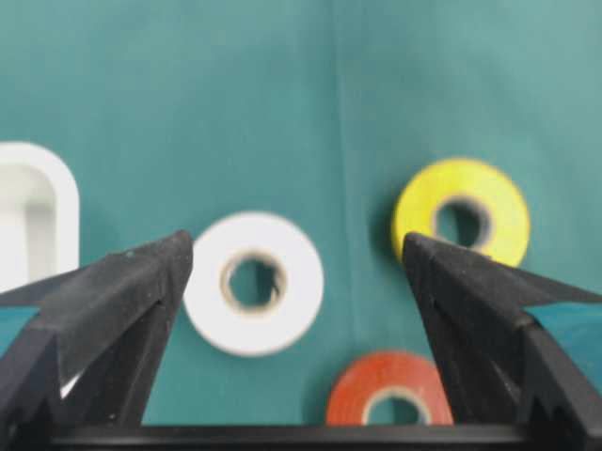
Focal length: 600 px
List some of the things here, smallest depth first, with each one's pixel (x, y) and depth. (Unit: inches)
1. red tape roll: [375, 377]; 12.7 in
2. white tape roll: [210, 304]; 12.8 in
3. yellow tape roll: [501, 209]; 13.3 in
4. white plastic tray: [39, 194]; 13.3 in

